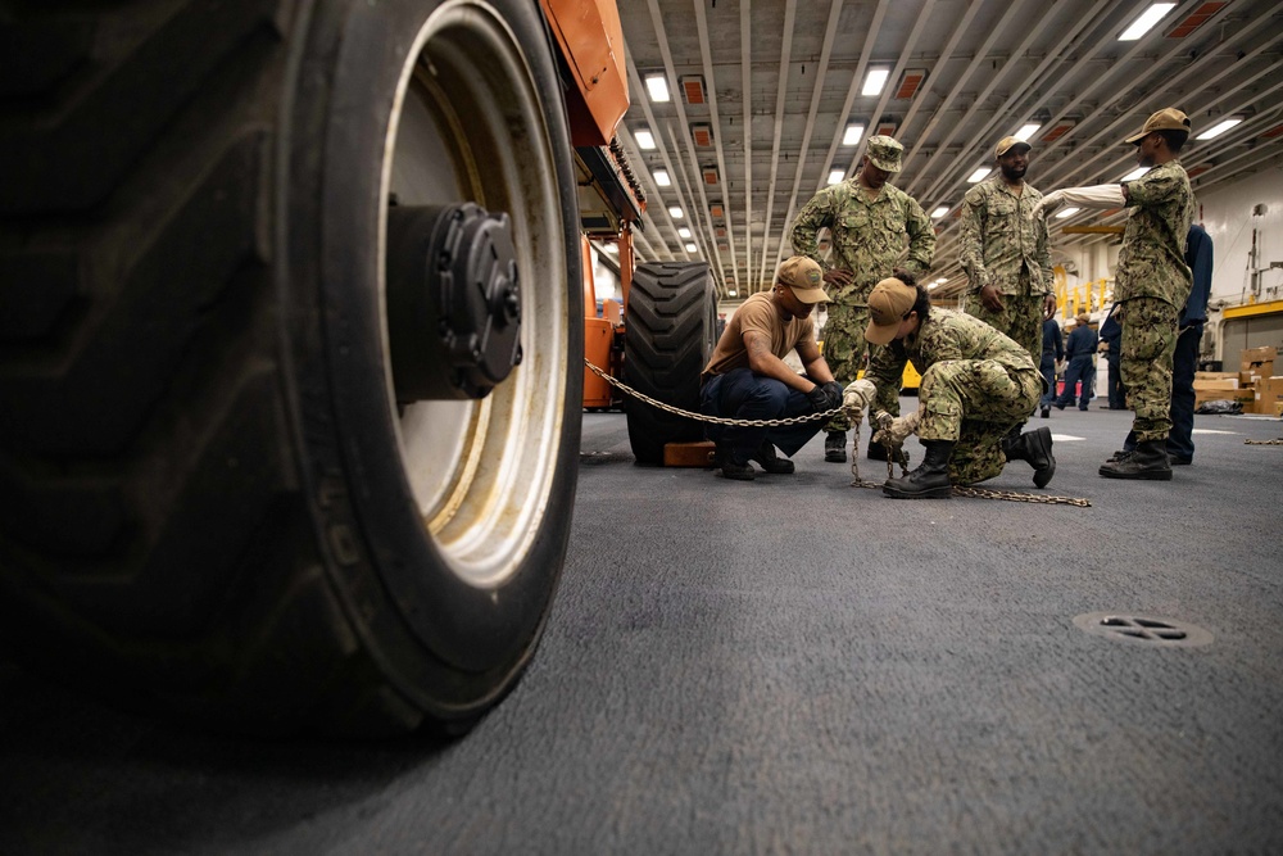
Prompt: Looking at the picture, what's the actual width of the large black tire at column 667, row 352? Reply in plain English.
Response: The large black tire at column 667, row 352: about 0.43 m.

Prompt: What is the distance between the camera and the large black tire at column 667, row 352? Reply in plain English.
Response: Somewhere near 3.97 m.

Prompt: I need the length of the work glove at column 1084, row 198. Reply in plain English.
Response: Somewhere around 0.44 m.

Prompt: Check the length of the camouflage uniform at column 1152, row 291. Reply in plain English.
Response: It measures roughly 1.32 m.

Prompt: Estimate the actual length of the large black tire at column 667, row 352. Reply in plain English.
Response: Probably 0.99 m.

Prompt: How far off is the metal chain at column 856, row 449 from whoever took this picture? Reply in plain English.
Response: The camera is 3.42 m from the metal chain at column 856, row 449.

